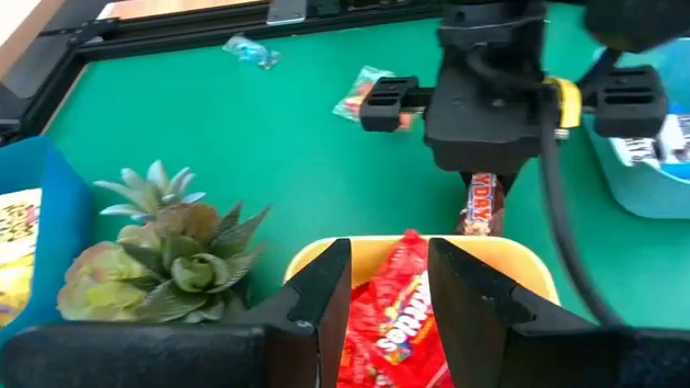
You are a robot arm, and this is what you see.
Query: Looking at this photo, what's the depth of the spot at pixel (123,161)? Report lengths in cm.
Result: The spot at pixel (123,161) sits about 38.1 cm away.
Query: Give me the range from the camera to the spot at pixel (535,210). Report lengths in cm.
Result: Maybe 28.8 cm.
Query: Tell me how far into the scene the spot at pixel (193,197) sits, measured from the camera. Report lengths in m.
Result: It's about 0.231 m away.
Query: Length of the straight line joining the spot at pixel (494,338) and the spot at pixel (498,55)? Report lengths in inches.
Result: About 6.7 in, straight-line.
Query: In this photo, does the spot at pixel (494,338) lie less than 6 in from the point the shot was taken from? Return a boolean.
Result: True
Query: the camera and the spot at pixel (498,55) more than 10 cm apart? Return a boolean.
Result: True
